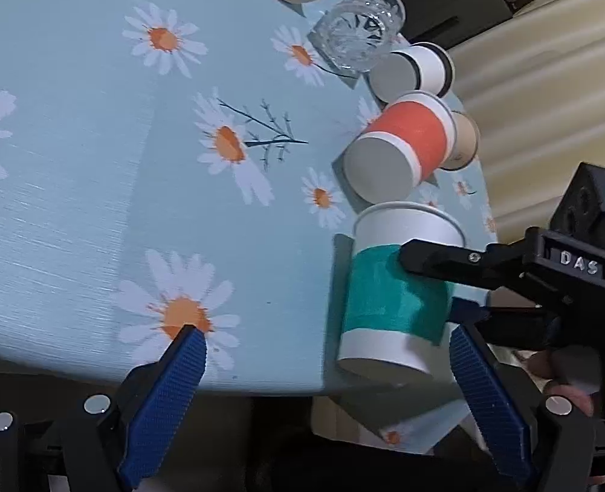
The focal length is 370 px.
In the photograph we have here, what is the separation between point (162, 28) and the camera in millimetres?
181

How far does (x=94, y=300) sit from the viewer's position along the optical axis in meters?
0.126

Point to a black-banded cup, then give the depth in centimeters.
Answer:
(413, 72), 32.3 centimeters

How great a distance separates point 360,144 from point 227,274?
0.135 metres

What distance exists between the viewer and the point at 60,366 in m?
0.109

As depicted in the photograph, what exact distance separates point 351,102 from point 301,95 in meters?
0.072

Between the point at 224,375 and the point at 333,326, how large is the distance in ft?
0.268

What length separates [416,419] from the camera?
515 millimetres

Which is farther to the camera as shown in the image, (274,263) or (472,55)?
(472,55)

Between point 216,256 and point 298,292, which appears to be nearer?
point 216,256

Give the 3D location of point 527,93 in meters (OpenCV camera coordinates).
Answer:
(0.736, -0.502, 0.991)

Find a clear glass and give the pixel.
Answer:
[359, 28]

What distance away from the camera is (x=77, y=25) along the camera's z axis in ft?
0.459

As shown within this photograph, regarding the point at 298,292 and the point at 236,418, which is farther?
the point at 236,418

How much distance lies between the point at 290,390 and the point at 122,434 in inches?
4.94

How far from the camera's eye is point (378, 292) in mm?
191

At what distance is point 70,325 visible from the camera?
117 mm

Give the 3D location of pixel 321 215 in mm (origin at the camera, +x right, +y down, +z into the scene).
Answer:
(12, -20, 241)

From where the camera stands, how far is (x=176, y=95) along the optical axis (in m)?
0.180
